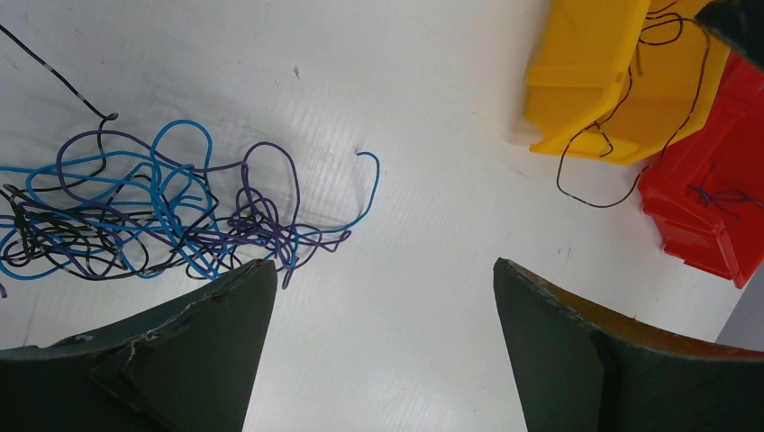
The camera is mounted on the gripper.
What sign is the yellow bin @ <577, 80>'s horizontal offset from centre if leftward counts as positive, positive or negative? negative
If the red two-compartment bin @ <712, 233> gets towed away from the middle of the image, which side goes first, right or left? right
